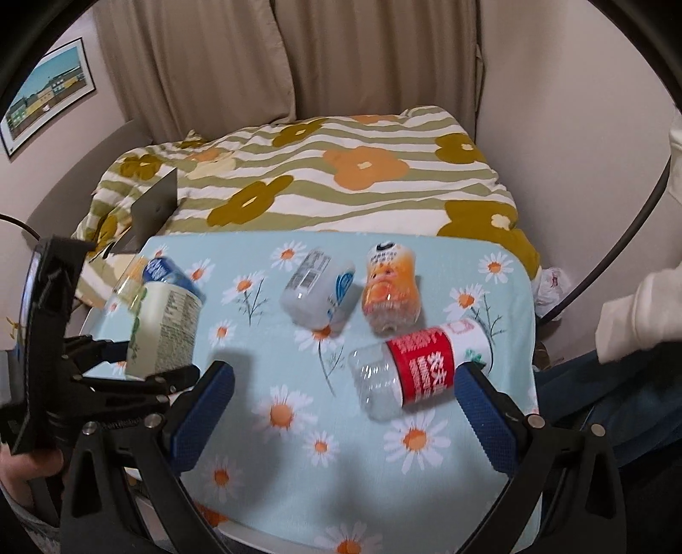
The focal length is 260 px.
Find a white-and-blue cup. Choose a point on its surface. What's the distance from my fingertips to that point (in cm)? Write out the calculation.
Where the fingertips would meet: at (344, 362), depth ≈ 12.9 cm
White-and-blue cup: at (317, 290), depth ≈ 25.9 cm
Forward = object depth - fingertip depth = 25.9 - 12.9 = 13.0 cm
Right of the fingertips ≈ -2.5 cm
Down from the fingertips ≈ -3.6 cm
Straight-line distance = √(forward² + right² + down²) = √(13.0² + (-2.5)² + (-3.6)²) = 13.7 cm
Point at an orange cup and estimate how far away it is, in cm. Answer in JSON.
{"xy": [390, 290], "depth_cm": 24.6}
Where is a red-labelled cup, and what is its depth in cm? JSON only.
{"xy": [420, 368], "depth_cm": 19.9}
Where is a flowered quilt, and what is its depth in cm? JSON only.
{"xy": [341, 179], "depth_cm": 78.3}
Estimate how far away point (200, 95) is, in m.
1.107
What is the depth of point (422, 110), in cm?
104.1
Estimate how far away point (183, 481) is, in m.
0.195
